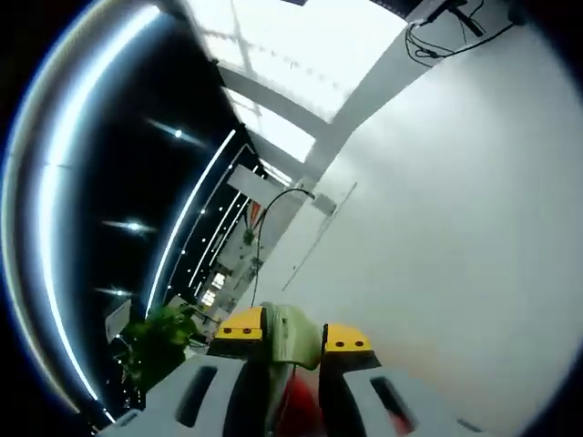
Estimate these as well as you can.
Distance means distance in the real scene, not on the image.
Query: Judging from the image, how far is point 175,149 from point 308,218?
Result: About 3.4 m.
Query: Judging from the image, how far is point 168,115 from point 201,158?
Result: About 1.5 m.
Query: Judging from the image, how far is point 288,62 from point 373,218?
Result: About 1.9 m.
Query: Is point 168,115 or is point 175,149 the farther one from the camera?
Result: Point 175,149.
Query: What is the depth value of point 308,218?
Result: About 0.7 m.
